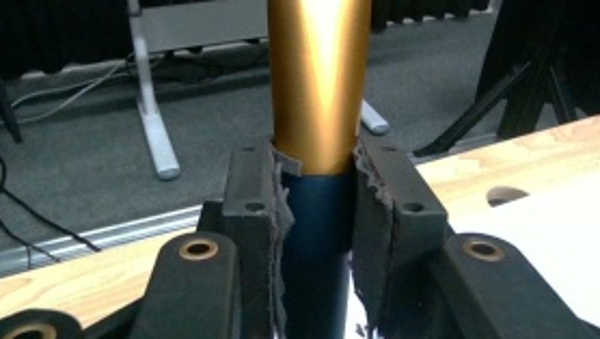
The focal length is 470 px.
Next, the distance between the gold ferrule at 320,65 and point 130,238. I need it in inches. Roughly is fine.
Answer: 49 in.
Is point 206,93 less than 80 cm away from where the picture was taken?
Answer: No.
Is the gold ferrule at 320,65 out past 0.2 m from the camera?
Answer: No.
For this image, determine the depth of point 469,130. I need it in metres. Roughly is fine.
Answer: 1.52 m.
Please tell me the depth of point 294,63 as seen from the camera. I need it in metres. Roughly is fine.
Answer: 0.09 m.
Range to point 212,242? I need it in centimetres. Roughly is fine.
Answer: 7 cm.
